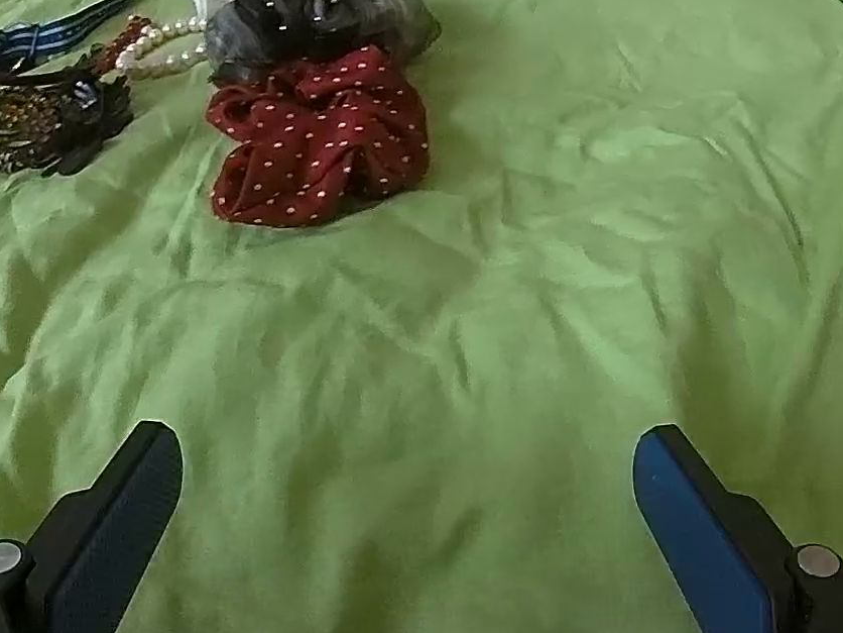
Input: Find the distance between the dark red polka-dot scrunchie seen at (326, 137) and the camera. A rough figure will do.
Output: 0.20 meters, roughly.
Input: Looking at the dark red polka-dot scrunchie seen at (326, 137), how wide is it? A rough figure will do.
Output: I'd say 0.07 meters.
